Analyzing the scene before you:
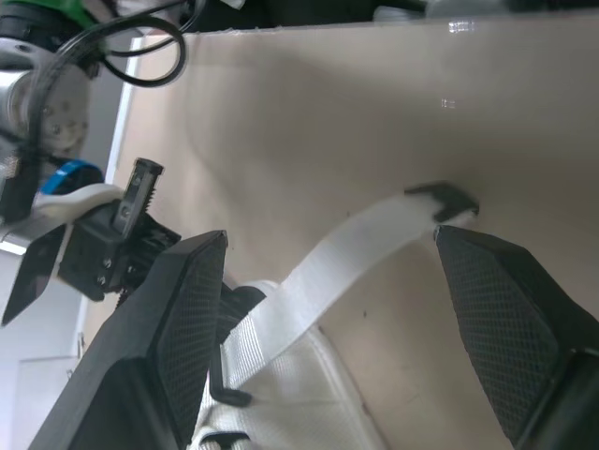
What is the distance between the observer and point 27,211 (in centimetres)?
16.0

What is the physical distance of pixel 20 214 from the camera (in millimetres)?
156

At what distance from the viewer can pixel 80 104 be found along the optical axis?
233mm

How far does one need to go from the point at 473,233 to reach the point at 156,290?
0.239 ft

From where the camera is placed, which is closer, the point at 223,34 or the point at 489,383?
the point at 489,383

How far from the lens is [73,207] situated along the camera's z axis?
194 mm

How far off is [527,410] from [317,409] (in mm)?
120

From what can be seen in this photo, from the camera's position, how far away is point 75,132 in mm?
229

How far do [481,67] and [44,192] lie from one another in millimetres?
219

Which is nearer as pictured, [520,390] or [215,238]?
[520,390]

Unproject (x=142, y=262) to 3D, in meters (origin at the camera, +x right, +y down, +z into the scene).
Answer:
(-0.091, 0.024, 0.210)

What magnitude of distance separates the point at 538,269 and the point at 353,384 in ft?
0.386

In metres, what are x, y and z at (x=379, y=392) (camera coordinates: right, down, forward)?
(0.033, 0.072, 0.154)

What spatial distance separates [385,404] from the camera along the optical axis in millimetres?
151

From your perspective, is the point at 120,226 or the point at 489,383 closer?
the point at 489,383

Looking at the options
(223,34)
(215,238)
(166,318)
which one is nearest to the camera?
(166,318)

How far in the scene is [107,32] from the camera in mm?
176

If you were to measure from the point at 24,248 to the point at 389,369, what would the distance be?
0.159m

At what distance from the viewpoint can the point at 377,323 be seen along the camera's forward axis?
158mm

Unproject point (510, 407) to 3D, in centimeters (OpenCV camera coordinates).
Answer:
(3.9, 3.5, 6.8)

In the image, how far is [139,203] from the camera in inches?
7.54

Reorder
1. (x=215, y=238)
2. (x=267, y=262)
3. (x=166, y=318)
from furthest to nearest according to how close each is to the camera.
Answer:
(x=267, y=262) → (x=215, y=238) → (x=166, y=318)
